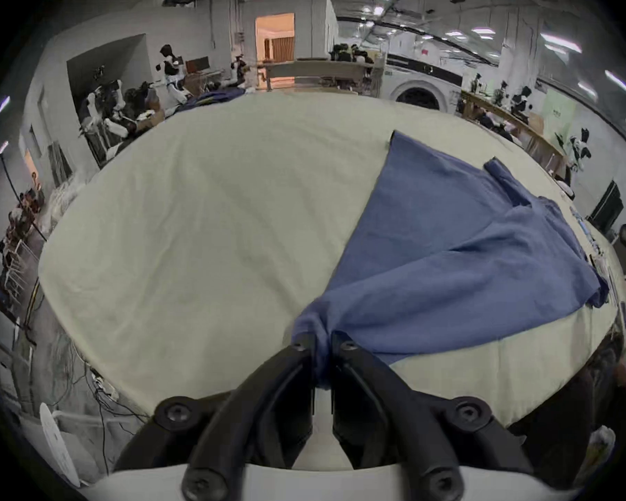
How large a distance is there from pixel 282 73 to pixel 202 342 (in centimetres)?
170.0

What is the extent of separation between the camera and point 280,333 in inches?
5.46

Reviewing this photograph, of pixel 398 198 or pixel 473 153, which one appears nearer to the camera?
pixel 398 198

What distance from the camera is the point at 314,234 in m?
0.193

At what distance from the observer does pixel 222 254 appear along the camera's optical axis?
179 millimetres

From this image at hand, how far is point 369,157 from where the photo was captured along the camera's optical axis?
0.290 meters

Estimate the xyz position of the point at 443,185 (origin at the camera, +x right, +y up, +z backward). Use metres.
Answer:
(0.195, 0.097, -0.242)

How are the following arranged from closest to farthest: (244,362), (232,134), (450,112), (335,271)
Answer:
(244,362), (335,271), (232,134), (450,112)

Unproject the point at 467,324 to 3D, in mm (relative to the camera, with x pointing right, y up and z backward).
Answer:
(144, -71, -139)

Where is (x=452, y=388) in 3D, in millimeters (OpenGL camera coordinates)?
(111, -113, -106)

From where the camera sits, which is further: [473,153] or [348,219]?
[473,153]

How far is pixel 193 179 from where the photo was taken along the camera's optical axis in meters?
0.259

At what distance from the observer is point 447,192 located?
232 mm

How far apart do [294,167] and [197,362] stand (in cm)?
25.9

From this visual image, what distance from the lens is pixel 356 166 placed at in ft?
0.883

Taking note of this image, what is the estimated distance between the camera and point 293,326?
140 millimetres

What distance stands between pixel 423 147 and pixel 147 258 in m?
0.444

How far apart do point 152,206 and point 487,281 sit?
1.464 ft

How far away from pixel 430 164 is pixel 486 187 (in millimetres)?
128

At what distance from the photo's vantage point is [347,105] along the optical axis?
54.1 centimetres

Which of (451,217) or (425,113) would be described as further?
(425,113)

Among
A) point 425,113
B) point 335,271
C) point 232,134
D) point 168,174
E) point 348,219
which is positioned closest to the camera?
point 335,271

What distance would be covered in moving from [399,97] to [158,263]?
157.2 cm
